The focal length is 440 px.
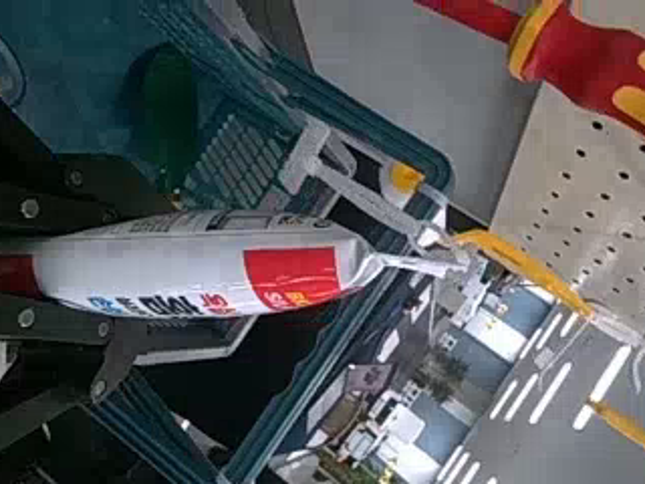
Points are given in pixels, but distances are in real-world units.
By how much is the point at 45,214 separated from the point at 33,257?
12 mm

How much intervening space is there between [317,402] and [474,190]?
1272 mm

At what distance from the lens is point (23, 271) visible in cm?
10.4

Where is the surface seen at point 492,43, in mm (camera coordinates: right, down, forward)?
(115, -134, 287)

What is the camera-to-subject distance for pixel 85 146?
0.374 metres

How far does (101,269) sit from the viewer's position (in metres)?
0.099

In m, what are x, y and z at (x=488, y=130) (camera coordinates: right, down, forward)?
(0.142, -0.096, 0.363)

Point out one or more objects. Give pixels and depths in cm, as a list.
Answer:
- tube (192, 273): 9.5 cm

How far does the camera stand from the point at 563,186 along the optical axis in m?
0.308

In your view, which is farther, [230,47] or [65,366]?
[230,47]

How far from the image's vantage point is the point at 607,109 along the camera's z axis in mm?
125

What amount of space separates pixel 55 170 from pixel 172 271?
1.50 inches

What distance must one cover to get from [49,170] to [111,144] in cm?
31.8

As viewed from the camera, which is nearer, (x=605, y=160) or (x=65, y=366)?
(x=65, y=366)

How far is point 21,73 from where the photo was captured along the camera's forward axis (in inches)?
12.49

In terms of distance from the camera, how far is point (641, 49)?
0.115 m

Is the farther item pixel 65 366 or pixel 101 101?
pixel 101 101

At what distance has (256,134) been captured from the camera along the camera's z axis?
1.345 ft
